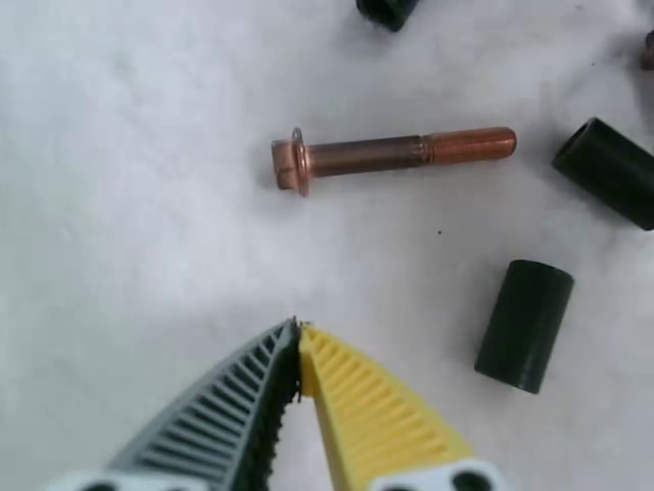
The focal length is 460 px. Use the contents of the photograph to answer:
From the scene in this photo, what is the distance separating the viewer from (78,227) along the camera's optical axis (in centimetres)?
14.9

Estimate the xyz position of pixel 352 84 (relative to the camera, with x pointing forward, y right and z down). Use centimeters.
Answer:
(15.3, 0.8, -5.4)

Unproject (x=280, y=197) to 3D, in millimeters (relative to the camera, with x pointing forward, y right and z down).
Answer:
(148, -15, -16)

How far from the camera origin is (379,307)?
140 mm

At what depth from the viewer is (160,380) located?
0.139 metres

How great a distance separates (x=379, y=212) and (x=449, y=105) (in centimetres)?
4.2

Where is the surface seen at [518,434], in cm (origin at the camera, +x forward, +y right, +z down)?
(13.2, 5.4, 5.3)

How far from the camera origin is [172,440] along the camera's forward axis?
8.9cm

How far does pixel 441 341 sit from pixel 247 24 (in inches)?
4.85

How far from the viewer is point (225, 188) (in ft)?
0.489

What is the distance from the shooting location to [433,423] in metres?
0.094

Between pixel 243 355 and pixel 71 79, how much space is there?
0.382ft

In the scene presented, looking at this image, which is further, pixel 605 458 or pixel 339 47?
pixel 339 47

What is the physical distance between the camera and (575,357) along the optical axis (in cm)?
13.5

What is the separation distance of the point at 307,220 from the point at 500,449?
8.7 centimetres

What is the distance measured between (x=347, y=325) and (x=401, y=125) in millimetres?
67

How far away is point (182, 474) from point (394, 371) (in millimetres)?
72

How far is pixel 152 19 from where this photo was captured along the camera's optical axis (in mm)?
161

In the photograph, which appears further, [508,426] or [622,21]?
[622,21]

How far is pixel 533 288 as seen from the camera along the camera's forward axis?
0.414 ft

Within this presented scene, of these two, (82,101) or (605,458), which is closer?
(605,458)
